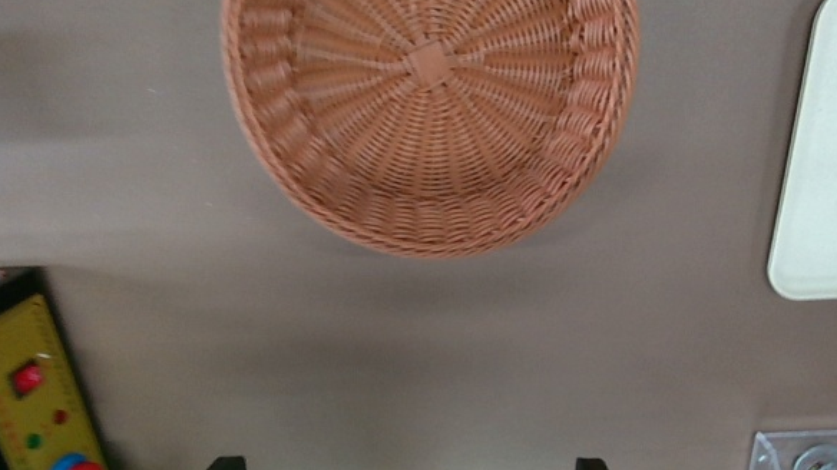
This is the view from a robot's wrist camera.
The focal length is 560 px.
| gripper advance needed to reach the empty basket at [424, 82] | 30 centimetres |
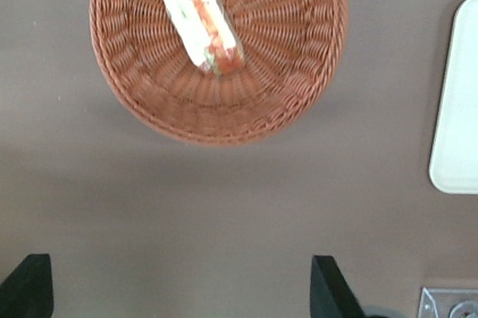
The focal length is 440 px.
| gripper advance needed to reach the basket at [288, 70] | 40 centimetres |
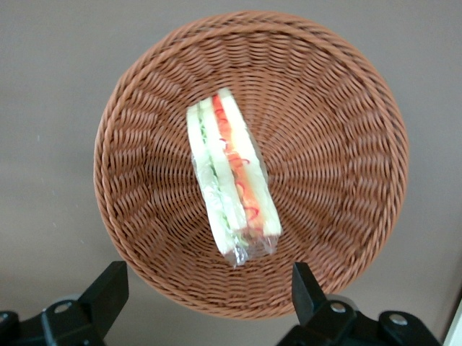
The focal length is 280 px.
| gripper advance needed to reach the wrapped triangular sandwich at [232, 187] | 5 centimetres |
